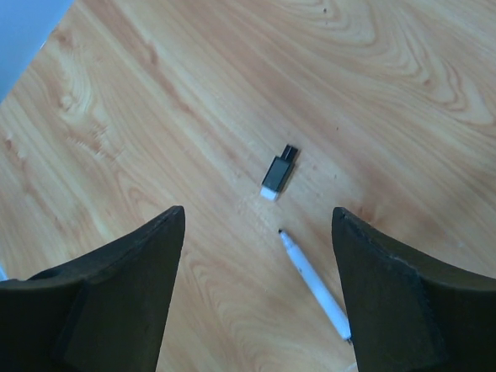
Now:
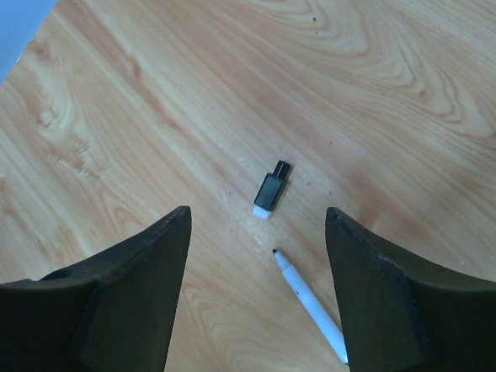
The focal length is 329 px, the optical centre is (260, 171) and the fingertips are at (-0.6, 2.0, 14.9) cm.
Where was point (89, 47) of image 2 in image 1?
[109, 35]
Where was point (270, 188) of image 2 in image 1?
[277, 170]
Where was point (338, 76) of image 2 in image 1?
[347, 65]
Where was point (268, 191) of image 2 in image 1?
[275, 174]
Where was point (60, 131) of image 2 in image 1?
[79, 115]
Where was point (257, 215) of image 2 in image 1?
[264, 196]
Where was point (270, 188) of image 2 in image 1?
[278, 170]
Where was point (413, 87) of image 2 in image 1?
[418, 76]
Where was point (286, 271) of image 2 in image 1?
[291, 250]
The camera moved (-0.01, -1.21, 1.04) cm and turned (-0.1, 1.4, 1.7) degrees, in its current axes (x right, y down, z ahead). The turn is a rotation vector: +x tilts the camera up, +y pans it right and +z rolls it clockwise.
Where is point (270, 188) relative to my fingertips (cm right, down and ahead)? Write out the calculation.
Same point in image 1: (277, 170)
Lens distortion: small
With the camera's turn undone = (277, 170) rotated by (0.1, -1.4, -1.7) degrees = (269, 169)
Parallax in y = 169 − 188 = -19 px
Pixels from centre = 169 − 171 = -2 px
Depth = (focal length × move down − pixels from centre × move ahead) ÷ parallax = (329 × (-1.21) − (-2) × 1.04) ÷ (-19) = (-398.09 − (-2.08)) ÷ (-19) = -396.01 ÷ (-19) = 20.8 cm
Right of the camera = (x − centre x) × depth ÷ focal length = (270 − 260) × 20.8 ÷ 329 = 0.6 cm
Down from the camera = (y − centre y) × depth ÷ focal length = (188 − 171) × 20.8 ÷ 329 = 1.1 cm
From the fingertips = (right, down, depth) − fingertips = (0.6, 1.1, 20.8) − (-0.6, 2.0, 14.9) = (1.2, -0.9, 5.9) cm
Between the fingers? no
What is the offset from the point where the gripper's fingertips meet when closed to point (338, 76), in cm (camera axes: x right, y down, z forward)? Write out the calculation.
Same point in image 1: (347, 65)
Lens distortion: small
With the camera's turn undone = (347, 65) rotated by (0.1, -1.4, -1.7) degrees = (335, 63)
Parallax in y = 63 − 76 = -13 px
Pixels from centre = 63 − 171 = -108 px
Depth = (focal length × move down − pixels from centre × move ahead) ÷ parallax = (329 × (-1.21) − (-108) × 1.04) ÷ (-13) = (-398.09 − (-112.32)) ÷ (-13) = -285.77 ÷ (-13) = 22.0 cm
Right of the camera = (x − centre x) × depth ÷ focal length = (338 − 260) × 22.0 ÷ 329 = 5.2 cm
Down from the camera = (y − centre y) × depth ÷ focal length = (76 − 171) × 22.0 ÷ 329 = -6.4 cm
From the fingertips = (right, down, depth) − fingertips = (5.2, -6.4, 22.0) − (-0.6, 2.0, 14.9) = (5.8, -8.4, 7.1) cm
Between the fingers? no
